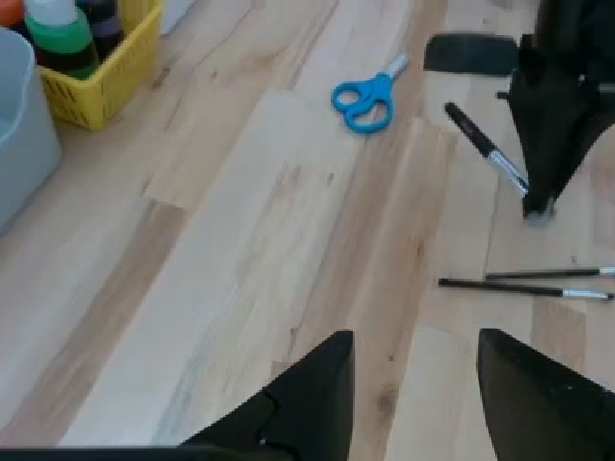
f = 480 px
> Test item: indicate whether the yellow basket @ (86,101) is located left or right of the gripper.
left
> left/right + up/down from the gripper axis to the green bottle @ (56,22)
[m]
left by 0.207 and up by 0.099
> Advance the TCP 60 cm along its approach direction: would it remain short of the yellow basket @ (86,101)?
no
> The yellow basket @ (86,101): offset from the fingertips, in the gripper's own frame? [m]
left by 0.208, up by 0.054 and forward by 0.241
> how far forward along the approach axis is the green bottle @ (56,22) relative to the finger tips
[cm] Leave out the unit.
22.4
